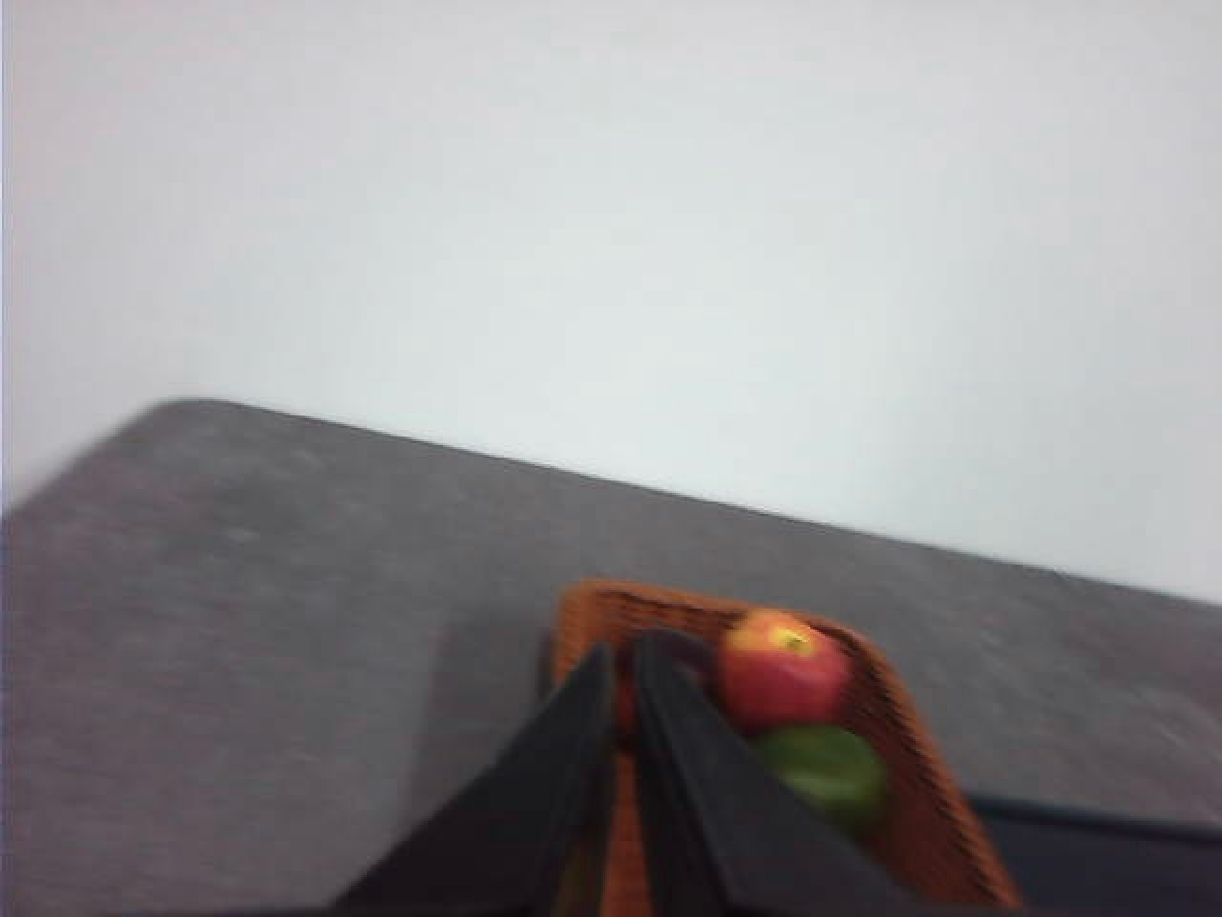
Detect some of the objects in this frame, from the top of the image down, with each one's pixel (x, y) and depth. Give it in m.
red apple: [776, 669]; 0.451 m
green vegetable: [831, 768]; 0.410 m
orange tray: [930, 841]; 0.397 m

